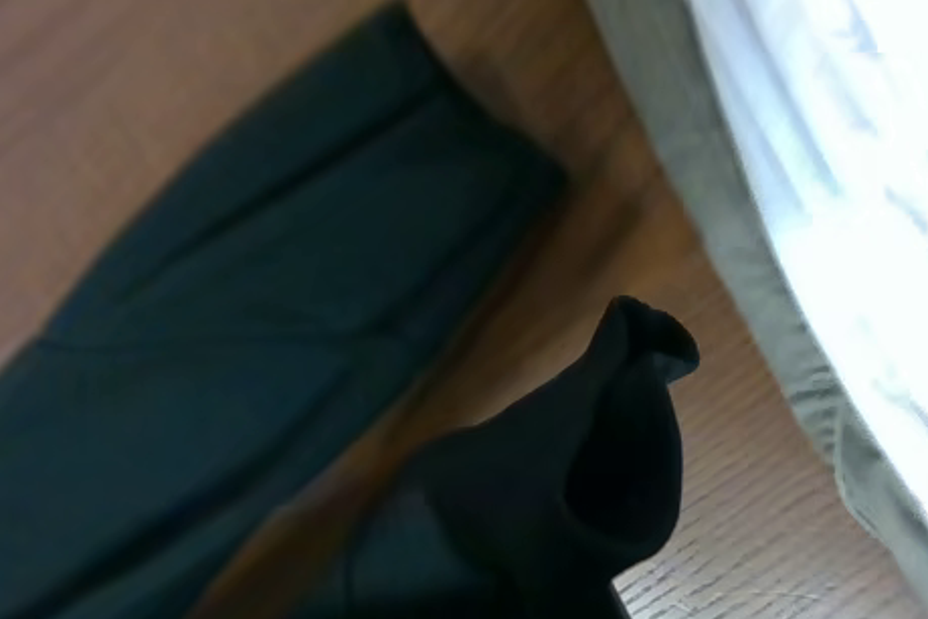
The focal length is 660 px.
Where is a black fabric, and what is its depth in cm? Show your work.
Position in the image: (263, 310)
Endpoints: (80, 287), (294, 493)
Span in pixels = sqrt((294 - 80)^2 + (493 - 287)^2) = 297 px
True span ≈ 12.3 cm
Distance from the camera = focal length * true span / span in pixels = 660 * 12.3 / 297 = 27.3 cm
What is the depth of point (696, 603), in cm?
22.6
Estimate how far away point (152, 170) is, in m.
0.255
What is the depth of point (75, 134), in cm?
26.1
